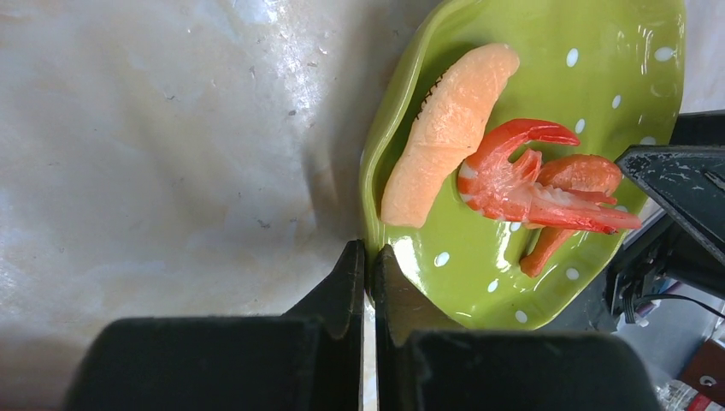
At full length, the salmon slice at (449, 124) measures close to 7.3 cm.
The green plate at (595, 81) and the salmon slice at (449, 124) sit about 11.0 cm from each other.
Of the shrimp at (502, 193) and the salmon slice at (449, 124), the one nearer the lens is the salmon slice.
